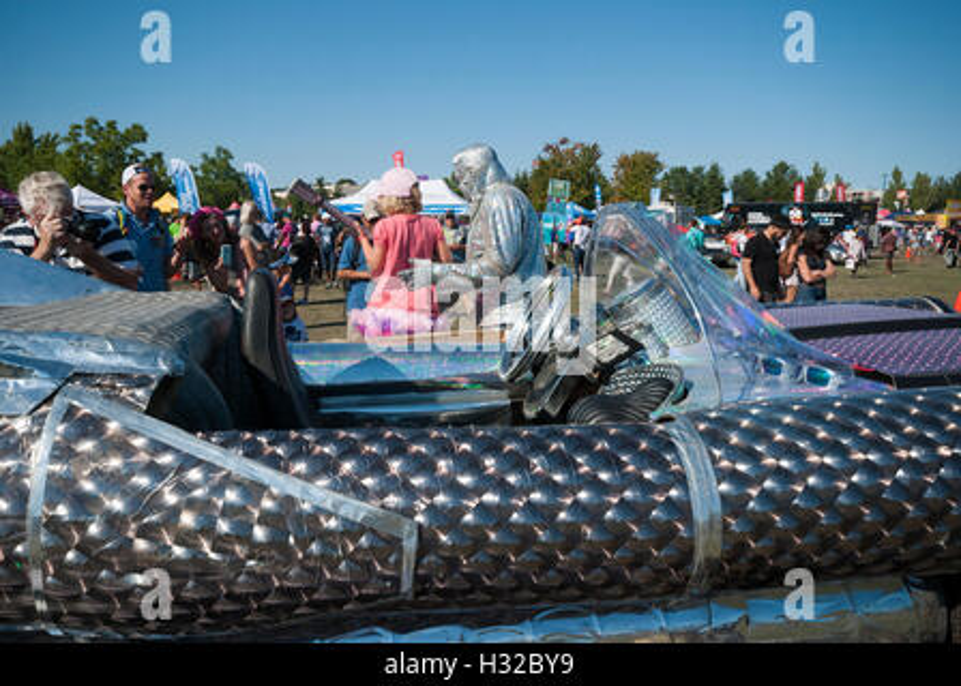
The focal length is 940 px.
[request] Range to the clear plastic windshield? Use centimetres. Reply in plain English.
[reply] In camera coordinates, the clear plastic windshield has a depth of 255 centimetres.
